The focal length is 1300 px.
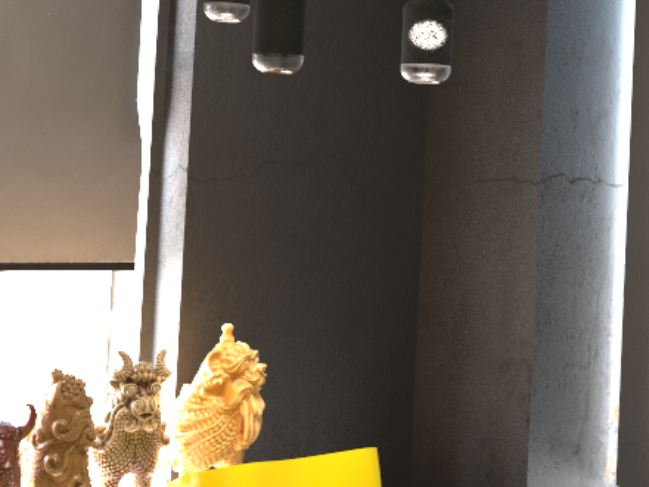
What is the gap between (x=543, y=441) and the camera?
4948mm

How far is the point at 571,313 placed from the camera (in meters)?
4.98

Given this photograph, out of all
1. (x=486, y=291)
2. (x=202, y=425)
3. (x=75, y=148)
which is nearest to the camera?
(x=202, y=425)

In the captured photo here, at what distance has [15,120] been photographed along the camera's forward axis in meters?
4.62

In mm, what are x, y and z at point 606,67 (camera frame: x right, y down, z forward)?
(1086, -678, 4994)

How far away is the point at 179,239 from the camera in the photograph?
190 inches

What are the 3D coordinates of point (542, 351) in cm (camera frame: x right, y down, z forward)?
(80, 39, 491)

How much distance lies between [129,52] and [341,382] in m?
1.55

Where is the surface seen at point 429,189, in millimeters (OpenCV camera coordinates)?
(433, -224, 5376)

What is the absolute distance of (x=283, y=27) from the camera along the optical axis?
299 cm

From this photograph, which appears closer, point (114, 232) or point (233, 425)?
point (233, 425)

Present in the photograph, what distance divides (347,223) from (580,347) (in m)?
1.01

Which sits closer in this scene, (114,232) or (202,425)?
(202,425)

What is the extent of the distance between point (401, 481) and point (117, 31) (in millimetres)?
2164

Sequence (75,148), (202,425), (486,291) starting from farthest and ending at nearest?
1. (486,291)
2. (75,148)
3. (202,425)

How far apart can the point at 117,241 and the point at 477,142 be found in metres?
1.45

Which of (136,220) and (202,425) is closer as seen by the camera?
(202,425)

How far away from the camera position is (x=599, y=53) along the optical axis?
4967 millimetres

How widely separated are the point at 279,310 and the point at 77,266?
79 centimetres

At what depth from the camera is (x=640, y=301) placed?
16.4 feet

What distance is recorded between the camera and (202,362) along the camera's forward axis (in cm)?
489

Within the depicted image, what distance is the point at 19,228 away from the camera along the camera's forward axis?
467cm

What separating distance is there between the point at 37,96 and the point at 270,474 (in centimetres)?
169
